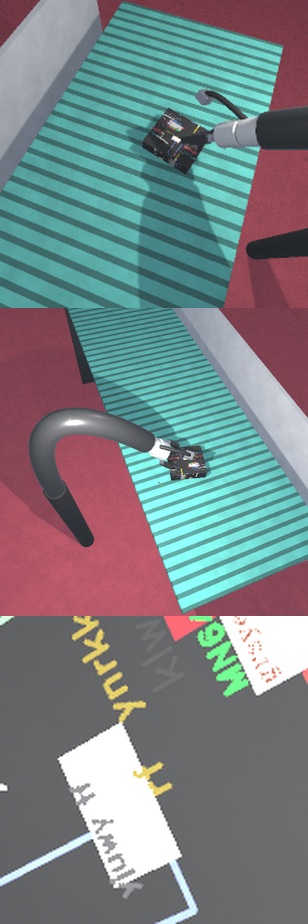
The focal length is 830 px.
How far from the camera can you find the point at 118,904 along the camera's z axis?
13.6 cm

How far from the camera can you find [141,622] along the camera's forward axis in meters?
0.133

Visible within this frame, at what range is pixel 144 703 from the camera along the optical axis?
133mm

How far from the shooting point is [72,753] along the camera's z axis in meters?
0.139
